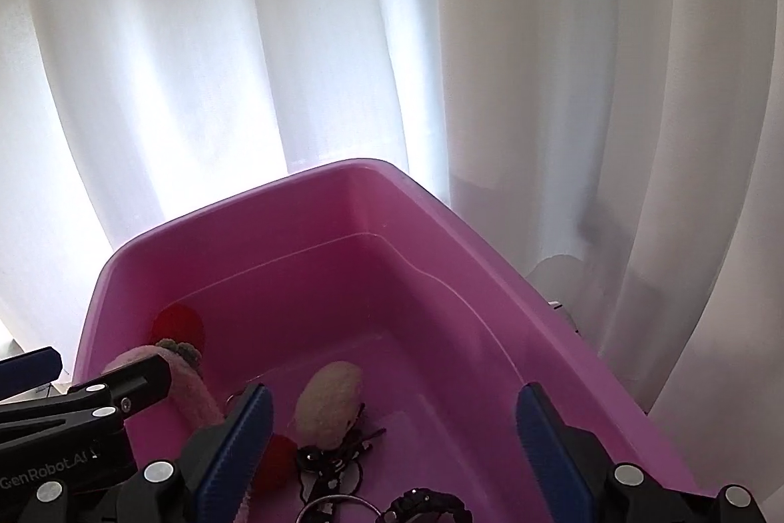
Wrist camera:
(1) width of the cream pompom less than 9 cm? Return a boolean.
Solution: True
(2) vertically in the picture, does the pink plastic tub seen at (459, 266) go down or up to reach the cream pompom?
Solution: Down
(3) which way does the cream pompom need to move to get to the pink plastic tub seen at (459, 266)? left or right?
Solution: Right
